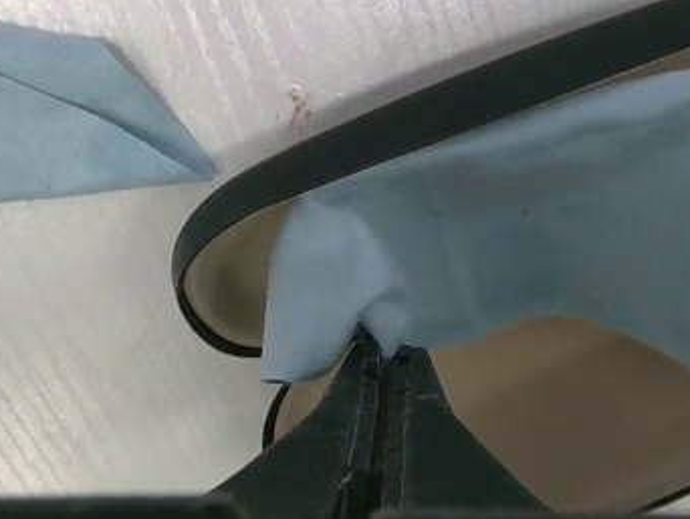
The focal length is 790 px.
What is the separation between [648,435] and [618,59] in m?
0.083

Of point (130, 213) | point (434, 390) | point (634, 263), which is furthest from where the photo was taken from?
point (130, 213)

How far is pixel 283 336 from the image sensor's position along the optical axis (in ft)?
0.428

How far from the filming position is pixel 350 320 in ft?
0.435

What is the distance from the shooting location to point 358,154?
0.424 feet

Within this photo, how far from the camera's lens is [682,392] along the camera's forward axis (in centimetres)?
16.8

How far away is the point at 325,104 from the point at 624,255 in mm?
71

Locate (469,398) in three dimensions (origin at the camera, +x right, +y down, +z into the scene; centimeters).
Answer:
(2.8, 3.1, 17.4)

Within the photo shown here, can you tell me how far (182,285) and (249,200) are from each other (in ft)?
0.069

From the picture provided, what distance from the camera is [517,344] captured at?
174mm

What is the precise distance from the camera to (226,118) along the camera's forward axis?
0.561 feet

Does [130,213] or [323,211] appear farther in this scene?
[130,213]

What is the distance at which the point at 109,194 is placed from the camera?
0.172m

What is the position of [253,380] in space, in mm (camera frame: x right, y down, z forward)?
(-21, 28, 188)

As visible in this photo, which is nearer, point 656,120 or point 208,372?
point 656,120

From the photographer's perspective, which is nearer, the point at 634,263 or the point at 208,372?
the point at 634,263

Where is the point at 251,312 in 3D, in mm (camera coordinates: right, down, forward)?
(-18, 10, 158)

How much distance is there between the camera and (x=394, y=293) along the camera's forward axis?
0.137 meters

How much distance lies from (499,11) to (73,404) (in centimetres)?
13.0

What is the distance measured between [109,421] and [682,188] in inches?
5.27

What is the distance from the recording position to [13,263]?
17.4cm

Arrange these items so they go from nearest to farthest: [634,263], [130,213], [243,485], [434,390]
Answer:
[243,485], [434,390], [634,263], [130,213]
